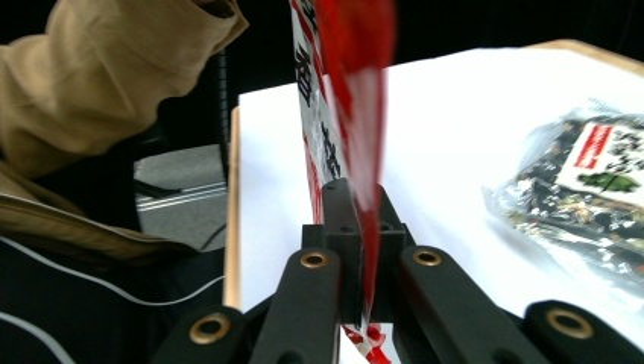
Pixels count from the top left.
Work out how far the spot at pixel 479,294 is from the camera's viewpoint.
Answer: 59 mm
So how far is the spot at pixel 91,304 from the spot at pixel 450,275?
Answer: 313 mm
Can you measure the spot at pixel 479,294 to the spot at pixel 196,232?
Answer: 1268 mm
